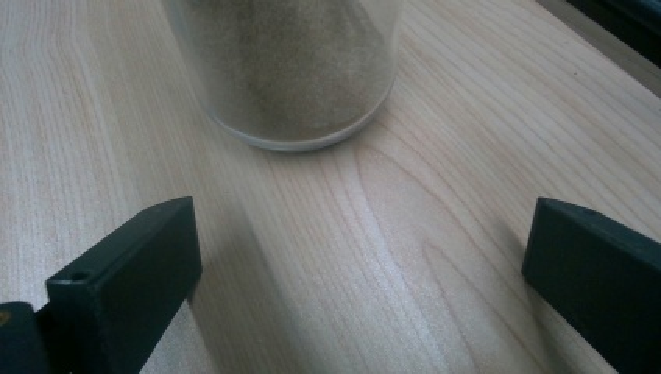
camera to point (148, 209) distance pls
(A) 1.5 inches
(B) 3.2 inches

(B)

Which is further into the scene, point (81, 218) or the jar at (287, 70)?
(A) the jar at (287, 70)
(B) point (81, 218)

(B)

Point (404, 264) — depth?
(A) 2.7 inches
(B) 4.7 inches

(B)

Depth estimate for point (448, 282), please.
(A) 10.0 inches
(B) 4.5 inches

(B)

Depth of point (454, 295) from the viewer?
(A) 1.0 inches
(B) 4.4 inches
(C) 2.7 inches
(D) 1.6 inches

(B)

What's the range from the camera to point (413, 324)?
(A) 4.3 inches
(B) 19.5 inches
(C) 41.7 inches
(D) 9.1 inches

(A)

Is point (423, 189) at less than 3 inches from the camera?
(A) No
(B) Yes

(A)

